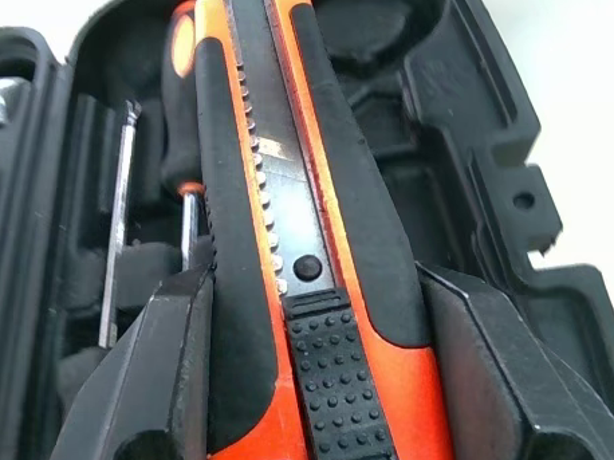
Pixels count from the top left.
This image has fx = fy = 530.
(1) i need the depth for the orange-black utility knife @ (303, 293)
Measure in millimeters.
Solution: 96 millimeters
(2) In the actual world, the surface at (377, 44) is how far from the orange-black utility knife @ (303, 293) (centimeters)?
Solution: 11.0 centimeters
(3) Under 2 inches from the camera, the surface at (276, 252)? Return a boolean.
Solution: false
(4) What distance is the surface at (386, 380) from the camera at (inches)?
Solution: 3.3 inches
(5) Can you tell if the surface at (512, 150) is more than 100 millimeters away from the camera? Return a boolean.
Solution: true
